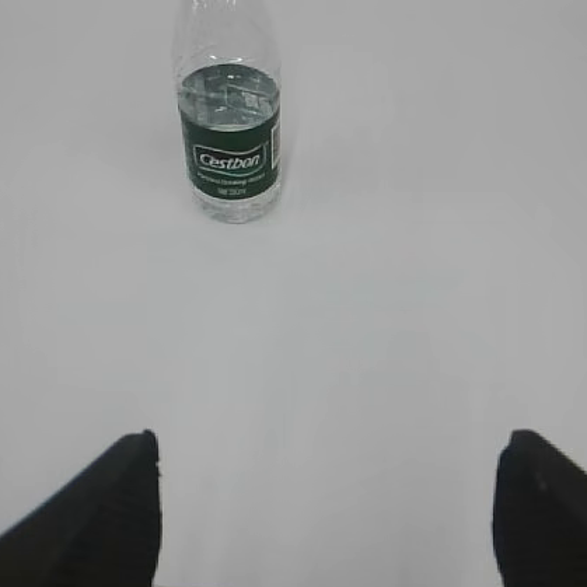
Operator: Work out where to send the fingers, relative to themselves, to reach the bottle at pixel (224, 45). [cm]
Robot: Left 4.3 centimetres, up 5.1 centimetres and forward 26.3 centimetres.
